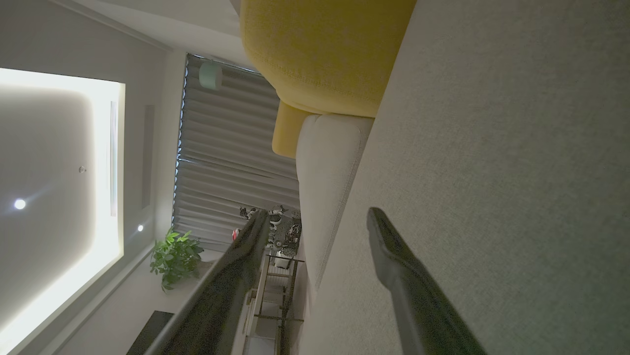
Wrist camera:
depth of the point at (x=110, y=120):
275 centimeters.
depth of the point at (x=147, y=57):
295 centimeters.
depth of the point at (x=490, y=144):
17 centimeters.
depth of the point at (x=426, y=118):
25 centimeters.
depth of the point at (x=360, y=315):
29 centimeters.
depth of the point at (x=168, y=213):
402 centimeters.
